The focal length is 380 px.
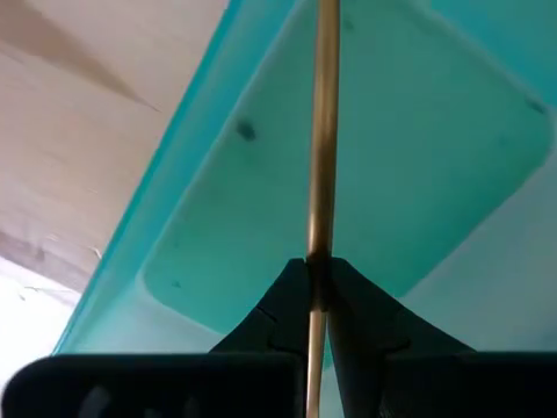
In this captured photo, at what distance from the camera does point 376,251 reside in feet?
0.538

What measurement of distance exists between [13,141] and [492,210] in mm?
196

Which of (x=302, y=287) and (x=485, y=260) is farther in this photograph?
(x=485, y=260)

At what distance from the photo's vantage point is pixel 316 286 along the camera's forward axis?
0.293ft

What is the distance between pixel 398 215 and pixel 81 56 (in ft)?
0.443

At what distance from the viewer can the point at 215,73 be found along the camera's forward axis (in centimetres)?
13.5

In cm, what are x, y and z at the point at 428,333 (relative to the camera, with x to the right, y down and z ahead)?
(2.6, 2.1, 6.3)

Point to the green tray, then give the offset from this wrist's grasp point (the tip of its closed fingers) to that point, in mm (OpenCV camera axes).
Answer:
[399,138], offset (34, -47, 32)

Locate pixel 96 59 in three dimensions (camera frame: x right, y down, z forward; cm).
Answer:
(-6.5, -5.3, 13.6)

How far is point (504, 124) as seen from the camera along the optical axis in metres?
0.136

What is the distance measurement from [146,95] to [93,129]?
27 millimetres

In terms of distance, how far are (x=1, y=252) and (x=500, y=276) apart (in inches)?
9.11

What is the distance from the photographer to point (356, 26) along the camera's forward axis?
12.6 cm

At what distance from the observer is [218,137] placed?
146mm

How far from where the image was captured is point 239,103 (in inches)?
5.48

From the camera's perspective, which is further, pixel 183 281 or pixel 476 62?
pixel 183 281

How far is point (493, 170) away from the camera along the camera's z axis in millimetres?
144

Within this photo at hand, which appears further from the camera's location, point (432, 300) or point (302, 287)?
point (432, 300)
